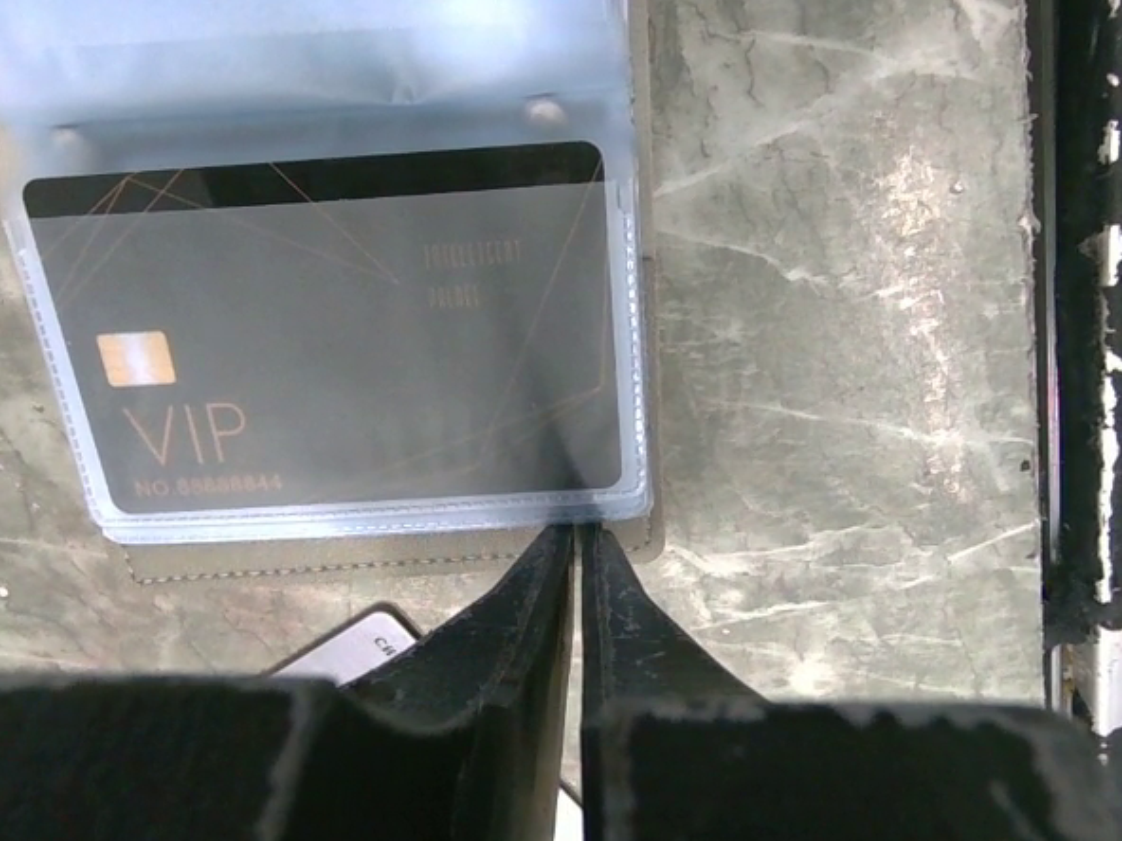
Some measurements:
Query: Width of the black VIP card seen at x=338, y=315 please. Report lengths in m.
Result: 0.054 m
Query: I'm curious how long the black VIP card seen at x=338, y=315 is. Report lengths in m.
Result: 0.085 m
